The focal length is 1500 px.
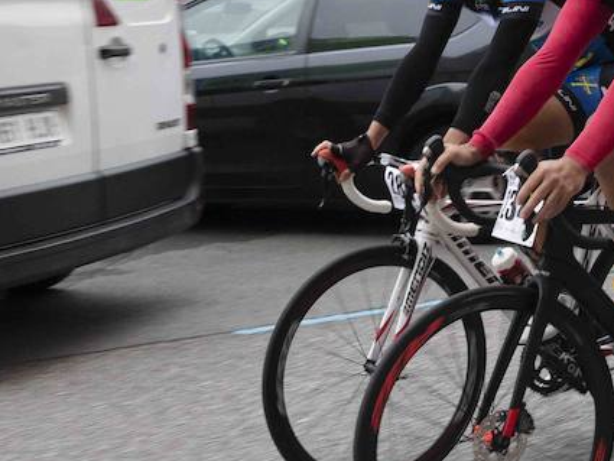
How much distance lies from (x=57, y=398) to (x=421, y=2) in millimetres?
3669

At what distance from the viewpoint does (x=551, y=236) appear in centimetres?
351

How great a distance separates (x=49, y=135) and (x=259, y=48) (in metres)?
2.93

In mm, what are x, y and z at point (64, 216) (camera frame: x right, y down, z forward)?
(-968, -58, 6065)

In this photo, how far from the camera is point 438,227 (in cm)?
395

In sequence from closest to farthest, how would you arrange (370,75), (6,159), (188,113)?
(6,159)
(188,113)
(370,75)

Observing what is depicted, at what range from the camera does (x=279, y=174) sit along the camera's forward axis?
8.56 metres

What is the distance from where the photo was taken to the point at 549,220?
3472mm

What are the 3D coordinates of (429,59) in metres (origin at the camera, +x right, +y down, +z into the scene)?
(0.36, -0.50, 4.42)

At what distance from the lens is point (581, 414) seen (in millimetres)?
3656

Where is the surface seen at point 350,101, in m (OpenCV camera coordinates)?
(0.24, -0.71, 8.33)

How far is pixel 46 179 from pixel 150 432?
1414 mm

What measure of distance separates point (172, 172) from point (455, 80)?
6.34 feet

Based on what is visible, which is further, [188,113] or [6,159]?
[188,113]

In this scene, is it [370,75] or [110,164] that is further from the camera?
[370,75]

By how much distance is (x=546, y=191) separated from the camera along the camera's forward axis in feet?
11.0

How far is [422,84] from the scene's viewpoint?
4405mm

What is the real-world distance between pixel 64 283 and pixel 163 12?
173 centimetres

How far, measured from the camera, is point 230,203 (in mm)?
8838

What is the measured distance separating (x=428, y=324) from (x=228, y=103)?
5435 millimetres

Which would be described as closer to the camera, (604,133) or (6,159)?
(604,133)

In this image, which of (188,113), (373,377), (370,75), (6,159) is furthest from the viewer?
(370,75)

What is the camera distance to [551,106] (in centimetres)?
457
